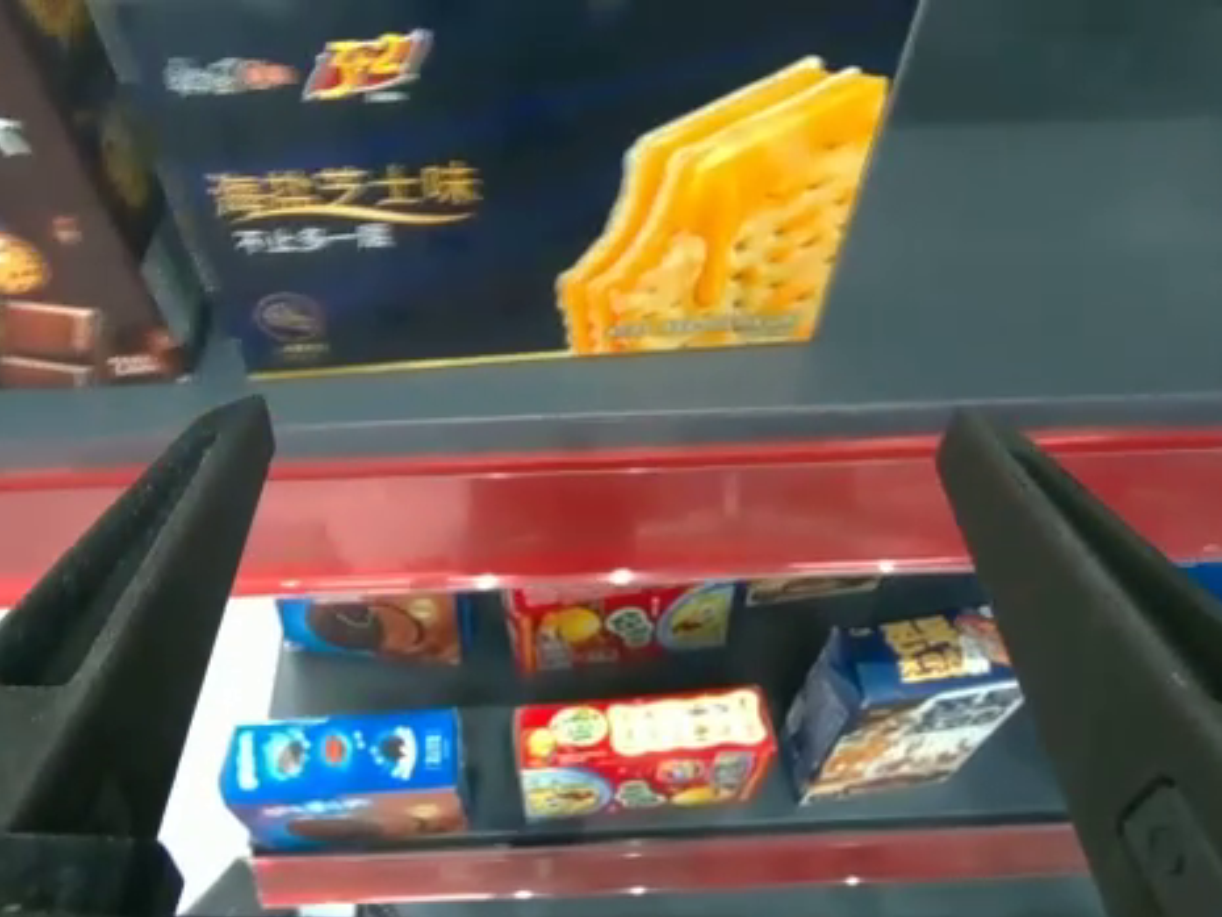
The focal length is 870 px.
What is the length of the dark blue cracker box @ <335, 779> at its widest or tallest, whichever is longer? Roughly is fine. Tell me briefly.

Around 0.13 metres long.

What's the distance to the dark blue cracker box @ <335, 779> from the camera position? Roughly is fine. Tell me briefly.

The dark blue cracker box @ <335, 779> sits about 0.46 metres away.

